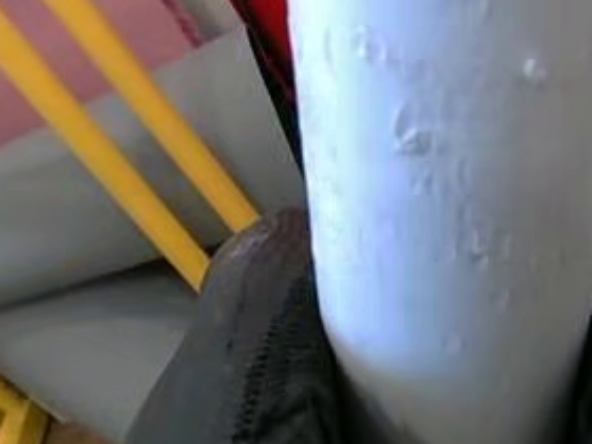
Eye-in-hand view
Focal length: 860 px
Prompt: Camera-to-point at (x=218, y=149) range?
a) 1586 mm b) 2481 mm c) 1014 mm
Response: c) 1014 mm

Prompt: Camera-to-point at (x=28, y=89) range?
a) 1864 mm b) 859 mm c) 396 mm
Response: b) 859 mm

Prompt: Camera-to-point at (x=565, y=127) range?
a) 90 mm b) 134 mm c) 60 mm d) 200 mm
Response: c) 60 mm

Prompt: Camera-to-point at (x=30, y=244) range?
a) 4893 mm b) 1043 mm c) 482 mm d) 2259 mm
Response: b) 1043 mm

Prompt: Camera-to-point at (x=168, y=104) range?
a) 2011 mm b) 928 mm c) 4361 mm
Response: b) 928 mm

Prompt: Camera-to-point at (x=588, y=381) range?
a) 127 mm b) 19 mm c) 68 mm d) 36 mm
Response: c) 68 mm

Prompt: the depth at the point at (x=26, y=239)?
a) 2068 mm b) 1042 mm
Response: b) 1042 mm

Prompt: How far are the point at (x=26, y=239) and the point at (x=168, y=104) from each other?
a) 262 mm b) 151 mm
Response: a) 262 mm

